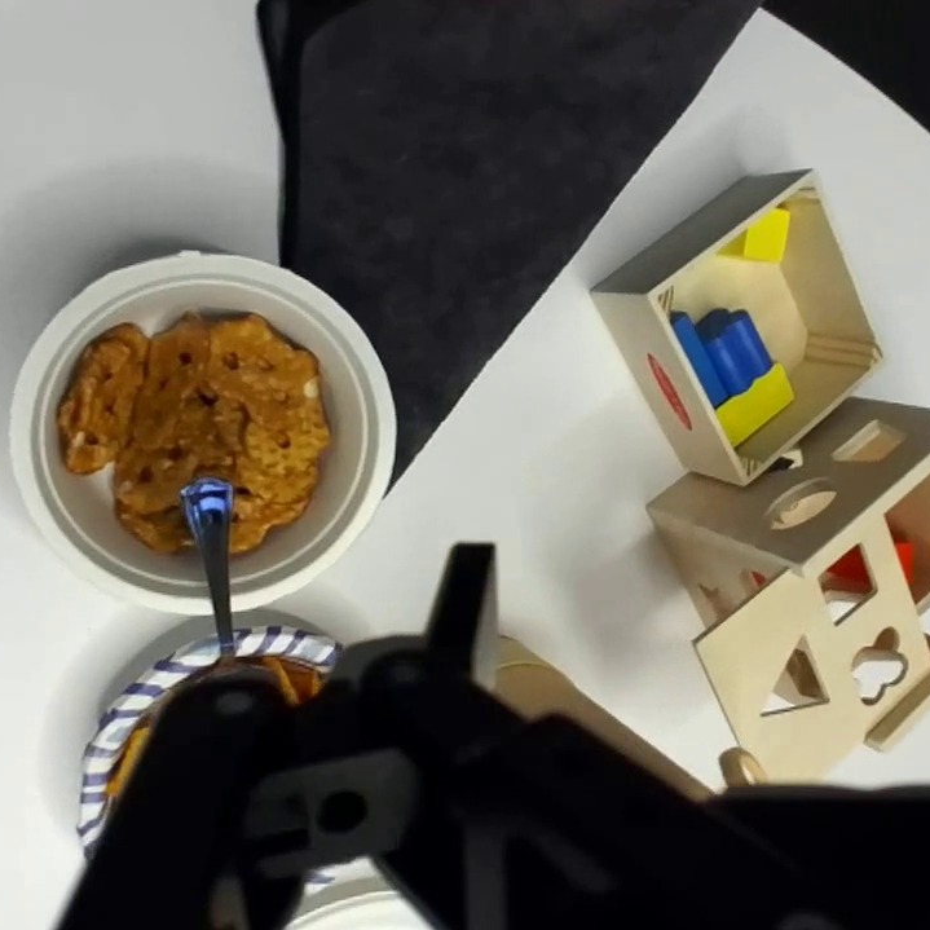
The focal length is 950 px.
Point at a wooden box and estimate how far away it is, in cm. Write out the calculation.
Location: (796, 292)
Opposite edges: (690, 218), (811, 429)
Size in the image = sqrt((811 - 690)^2 + (429 - 218)^2) = 243 px
Actual size: about 14.4 cm
Distance from the camera = focal length * actual size / size in the image = 950 * 14.4 / 243 = 56.3 cm
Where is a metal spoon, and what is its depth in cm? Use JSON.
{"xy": [208, 493], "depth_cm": 37.8}
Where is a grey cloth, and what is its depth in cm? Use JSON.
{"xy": [490, 108], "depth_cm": 48.7}
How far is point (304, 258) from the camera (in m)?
0.46
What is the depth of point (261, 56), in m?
0.44
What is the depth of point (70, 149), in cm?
40.9
